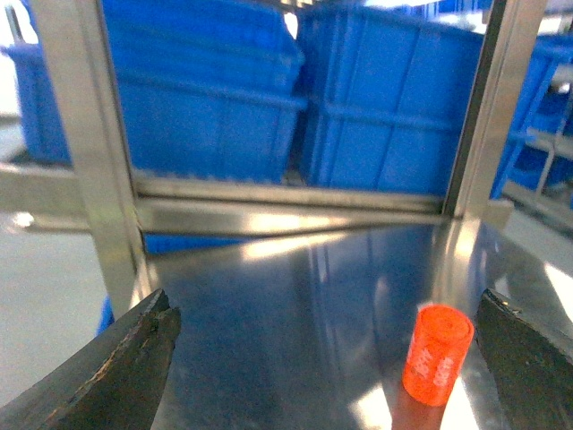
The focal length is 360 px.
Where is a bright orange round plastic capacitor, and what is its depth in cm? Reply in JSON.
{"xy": [442, 336], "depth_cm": 30.0}
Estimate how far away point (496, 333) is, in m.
0.092
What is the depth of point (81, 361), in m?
0.071
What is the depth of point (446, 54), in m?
0.622
